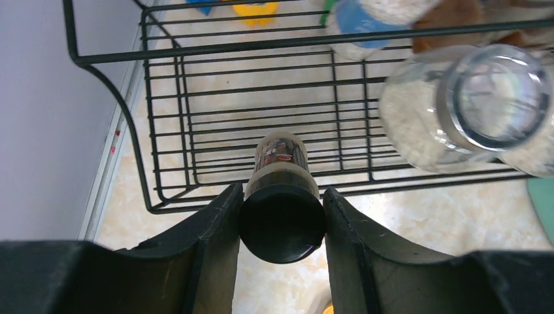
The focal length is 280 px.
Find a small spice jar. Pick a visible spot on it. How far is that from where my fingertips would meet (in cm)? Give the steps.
Where the fingertips would meet: pixel (281, 193), depth ≈ 14.9 cm
Small spice jar: pixel (281, 215), depth ≈ 12.5 cm
Ahead = object depth - fingertip depth = 12.5 - 14.9 = -2.4 cm
Right of the fingertips ≈ 0.0 cm
Down from the fingertips ≈ 0.7 cm
Straight-line distance = sqrt(ahead^2 + right^2 + down^2) = sqrt((-2.4)^2 + 0.0^2 + 0.7^2) = 2.5 cm
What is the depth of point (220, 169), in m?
0.419
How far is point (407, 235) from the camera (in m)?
0.435
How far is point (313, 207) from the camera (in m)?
0.125
